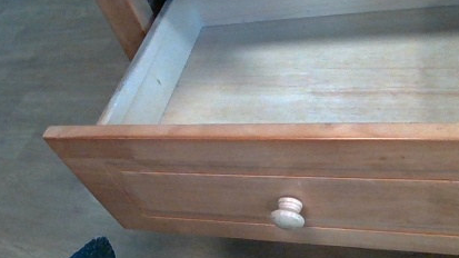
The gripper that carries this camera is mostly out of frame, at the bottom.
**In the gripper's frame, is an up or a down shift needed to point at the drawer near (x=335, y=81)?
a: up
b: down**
b

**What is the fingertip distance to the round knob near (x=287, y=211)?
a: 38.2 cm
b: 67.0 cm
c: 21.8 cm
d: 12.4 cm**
c

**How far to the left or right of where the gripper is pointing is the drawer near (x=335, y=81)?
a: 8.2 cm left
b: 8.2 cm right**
b

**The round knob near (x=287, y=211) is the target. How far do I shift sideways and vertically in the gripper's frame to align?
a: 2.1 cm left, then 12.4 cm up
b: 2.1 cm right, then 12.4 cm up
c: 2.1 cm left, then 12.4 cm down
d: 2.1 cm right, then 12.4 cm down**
d

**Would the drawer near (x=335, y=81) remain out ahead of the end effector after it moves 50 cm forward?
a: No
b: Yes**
a

